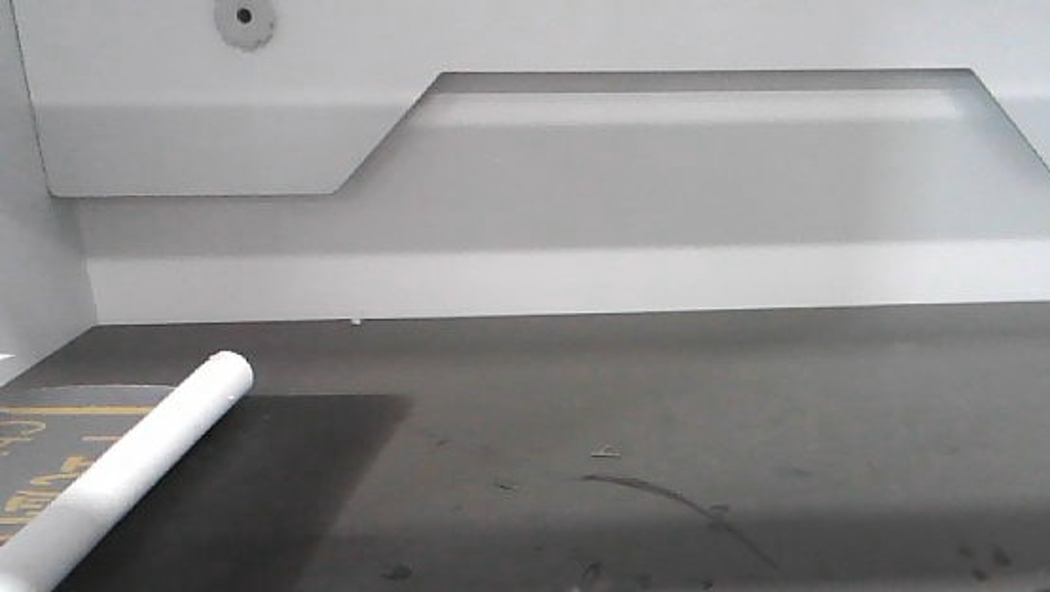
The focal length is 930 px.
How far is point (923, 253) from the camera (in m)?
0.996
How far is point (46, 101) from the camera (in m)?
0.863
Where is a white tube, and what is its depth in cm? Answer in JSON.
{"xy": [48, 549], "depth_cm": 46.3}
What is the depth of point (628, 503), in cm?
57.1
